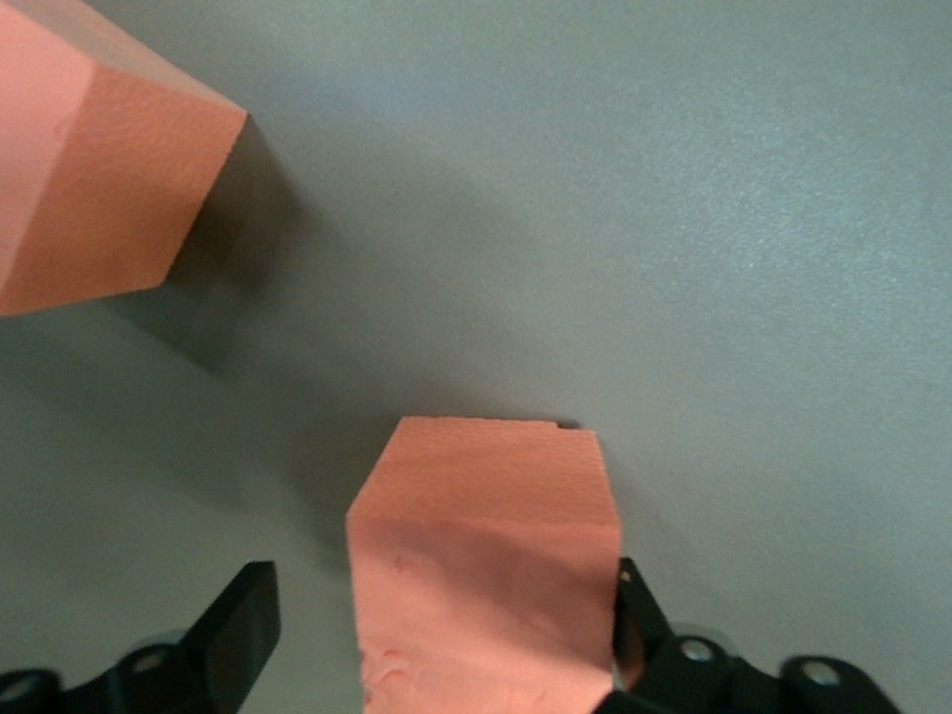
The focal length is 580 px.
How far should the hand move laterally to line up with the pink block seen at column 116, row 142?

65 millimeters to the left

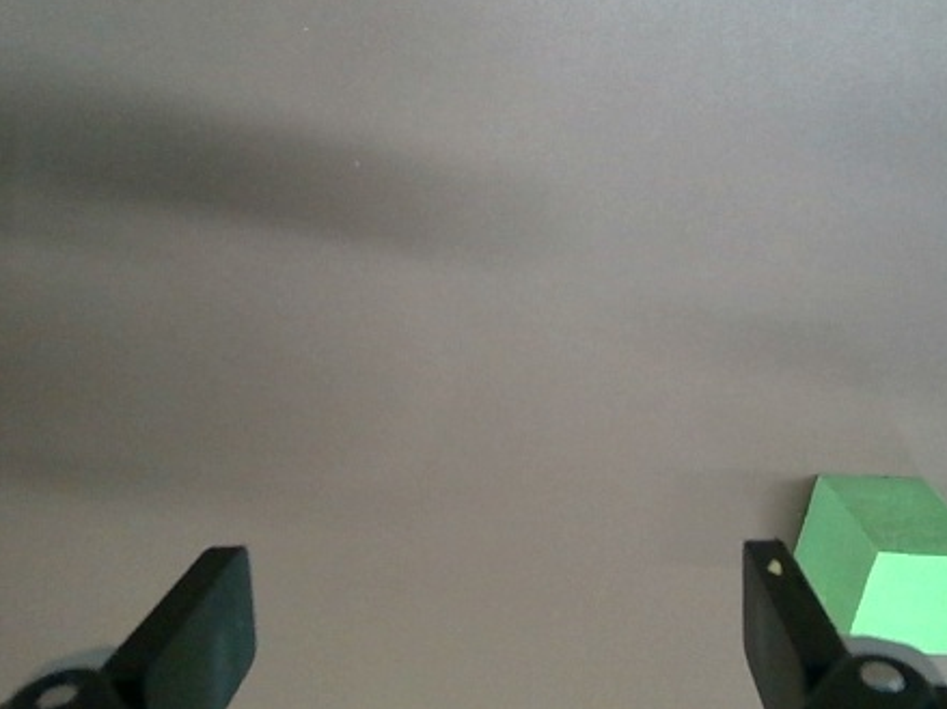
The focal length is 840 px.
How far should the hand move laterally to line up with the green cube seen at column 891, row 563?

164 millimeters to the right

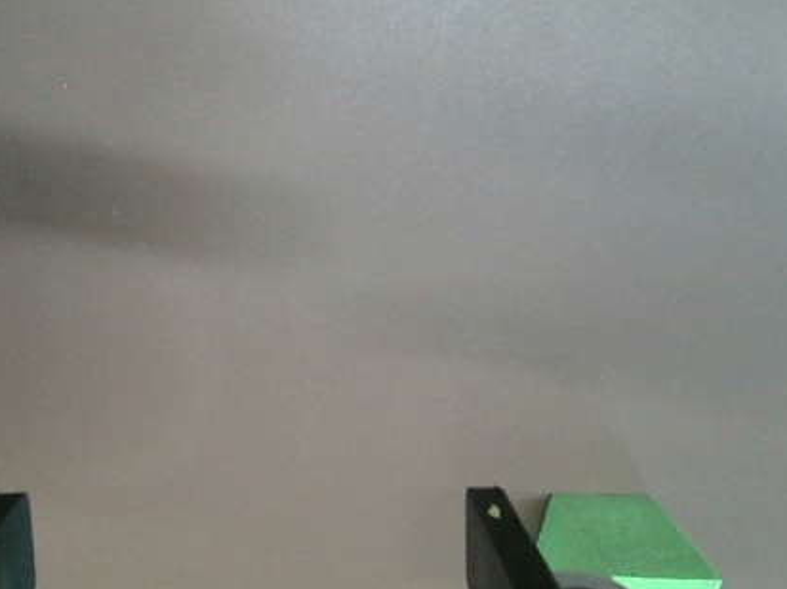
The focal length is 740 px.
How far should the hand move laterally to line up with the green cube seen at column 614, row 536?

172 millimeters to the right

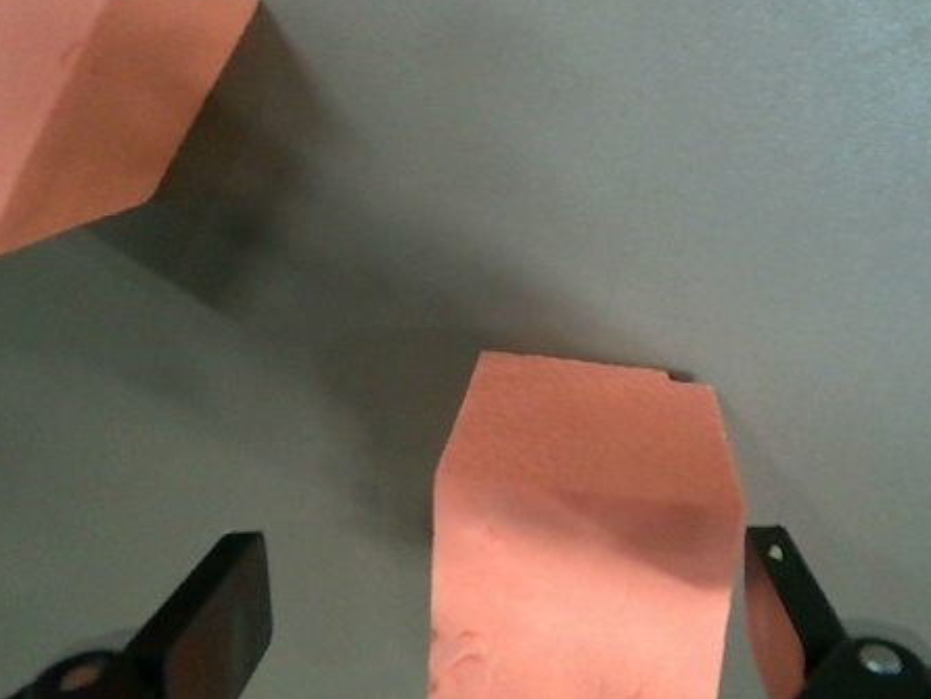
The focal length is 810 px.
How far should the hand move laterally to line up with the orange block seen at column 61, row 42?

72 millimeters to the left

